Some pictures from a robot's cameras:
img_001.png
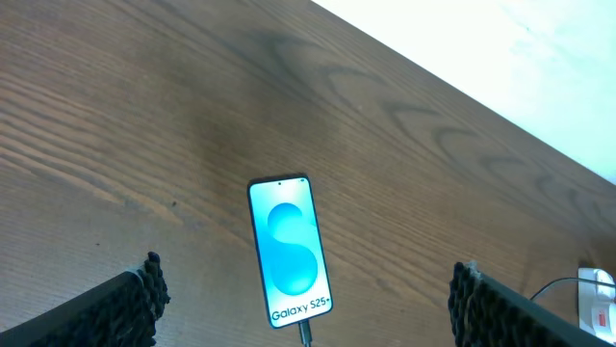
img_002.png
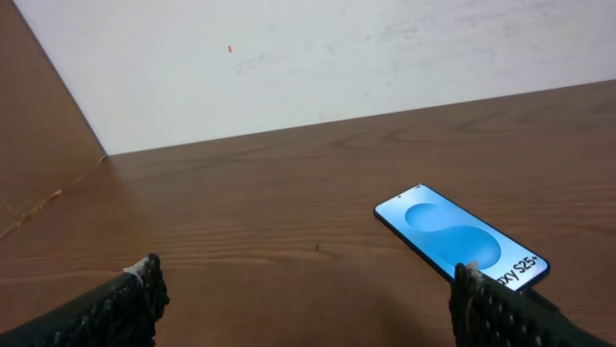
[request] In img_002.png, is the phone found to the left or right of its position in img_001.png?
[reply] Right
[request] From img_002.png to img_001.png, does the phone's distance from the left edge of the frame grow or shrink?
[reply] Shrink
